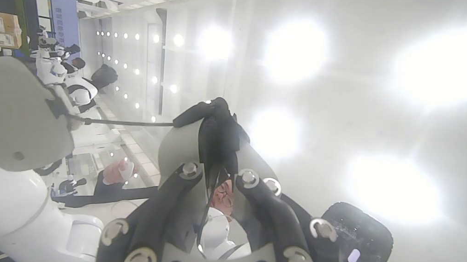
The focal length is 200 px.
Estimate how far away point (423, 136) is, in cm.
289.2
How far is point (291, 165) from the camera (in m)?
4.138
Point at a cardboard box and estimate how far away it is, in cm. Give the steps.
Location: (2, 28)
Opposite edges: (1, 12), (1, 47)
Size in the image = 47 - 12 = 35 px
True size ~ 22.7 cm
Distance = focal length * true size / size in the image = 200 * 22.7 / 35 = 129.7 cm
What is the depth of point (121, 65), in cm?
709.8
